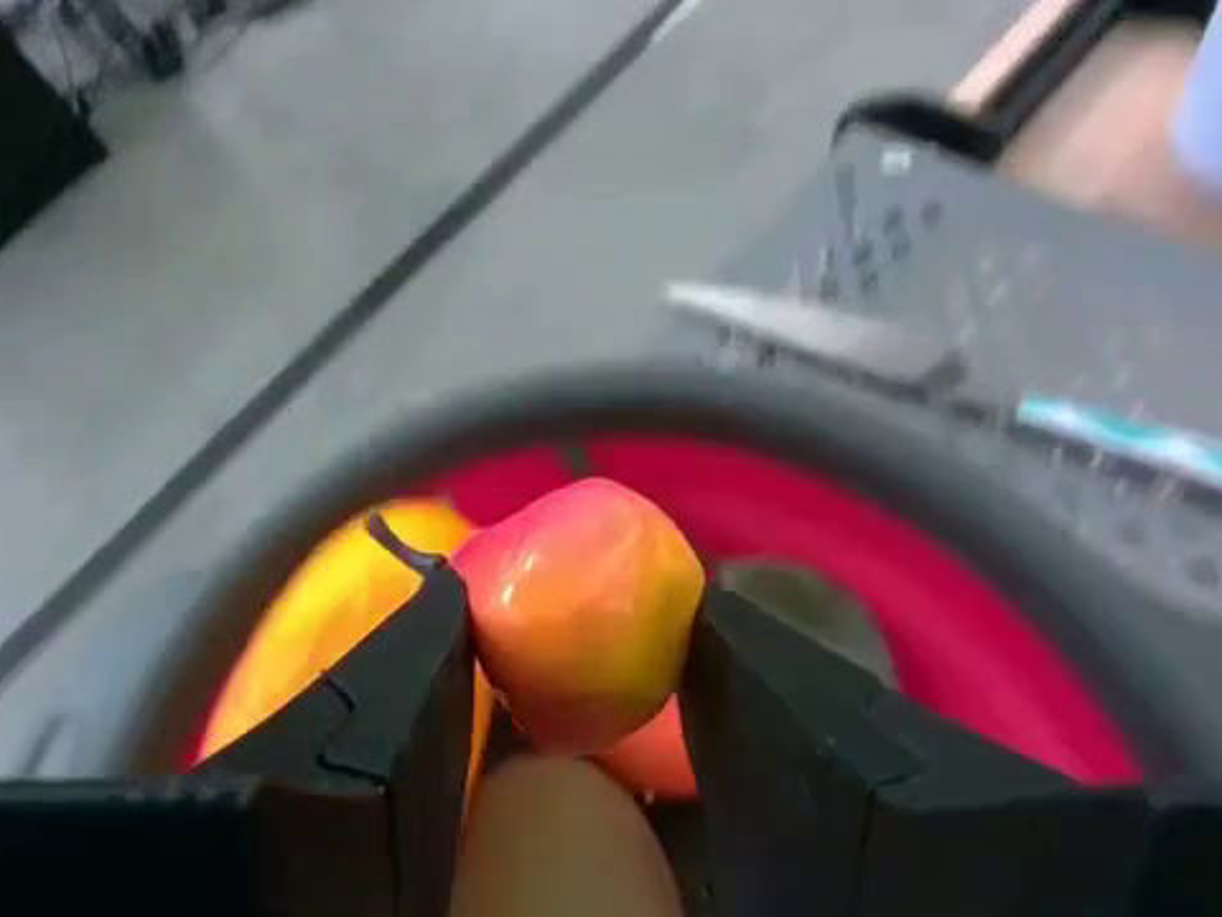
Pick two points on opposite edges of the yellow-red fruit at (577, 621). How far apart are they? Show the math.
Real size ≈ 2.7 cm
Edge pixels: (487, 671), (697, 556)
Size in the image = √((697 - 487)² + (671 - 556)²) = 239 px
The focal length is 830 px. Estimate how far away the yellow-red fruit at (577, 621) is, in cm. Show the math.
Depth = focal length · real size / size in the image = 830 · 2.7 / 239 = 9.4 cm
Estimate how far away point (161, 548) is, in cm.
161.3
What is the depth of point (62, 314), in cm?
205.9
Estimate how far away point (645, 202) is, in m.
1.634
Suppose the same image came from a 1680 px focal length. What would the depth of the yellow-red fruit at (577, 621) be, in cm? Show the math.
Depth = focal length · real size / size in the image = 1680 · 2.7 / 239 = 19.0 cm
